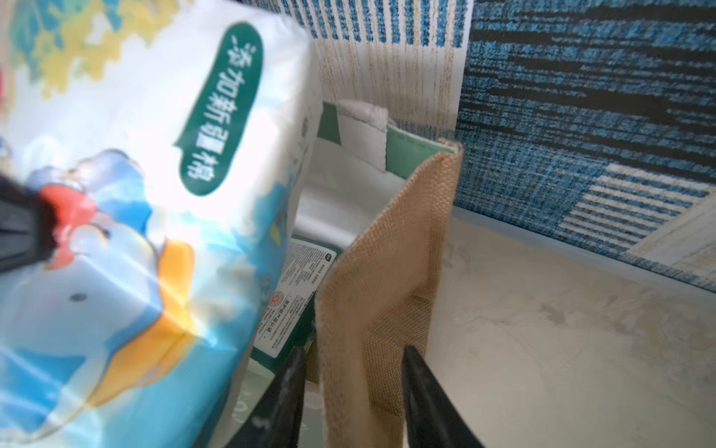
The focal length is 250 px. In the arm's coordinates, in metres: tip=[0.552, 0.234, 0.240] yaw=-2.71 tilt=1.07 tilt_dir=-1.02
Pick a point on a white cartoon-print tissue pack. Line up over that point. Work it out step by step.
White cartoon-print tissue pack: at (116, 194)
Going straight down, the gripper lands at: (396, 392)
Gap right in the image ~ -0.063 m
Gap up in the image ~ 0.037 m
Image right, in the arm's axes = (cos(yaw), sin(yaw)) = (cos(-2.71), sin(-2.71)) = (-0.908, -0.418)
Image up, in the arm's axes = (-sin(yaw), cos(yaw)) = (0.418, -0.908)
Move = gap right * image right + gap up * image up = -0.063 * (-0.908, -0.418) + 0.037 * (0.418, -0.908) = (0.073, -0.007) m
Goal = tip + move = (0.552, 0.234) + (0.073, -0.007) = (0.625, 0.227) m
Length of the move = sqrt(0.073**2 + (-0.007)**2) = 0.073 m
Lined up to begin with (within 0.02 m)? 0.073 >= 0.02, so no
